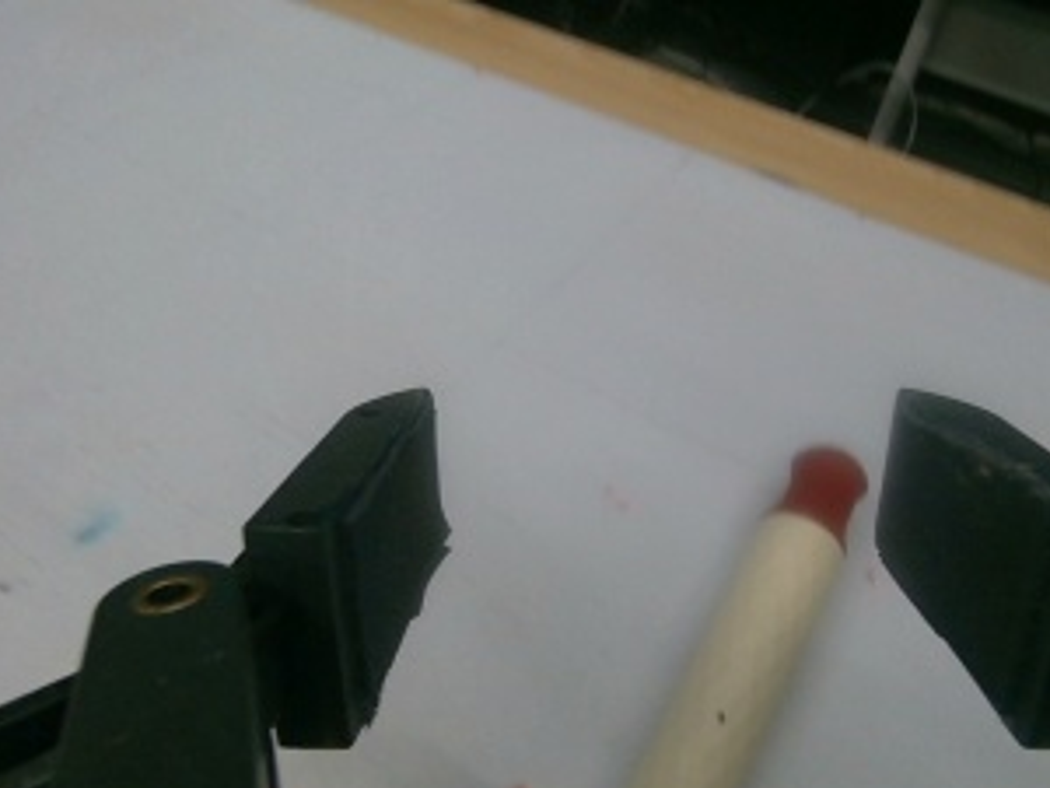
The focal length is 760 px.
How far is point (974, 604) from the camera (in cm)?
8.2
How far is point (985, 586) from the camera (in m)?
0.080
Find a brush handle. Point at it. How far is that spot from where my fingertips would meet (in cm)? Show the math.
Where the fingertips would meet: pixel (661, 464), depth ≈ 11.2 cm
Brush handle: pixel (747, 660), depth ≈ 17.1 cm
Forward = object depth − fingertip depth = 17.1 − 11.2 = 5.9 cm
Right of the fingertips ≈ 2.4 cm
Down from the fingertips ≈ 4.8 cm
Distance = √(forward² + right² + down²) = √(5.9² + 2.4² + 4.8²) = 8.0 cm
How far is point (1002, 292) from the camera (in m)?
0.295
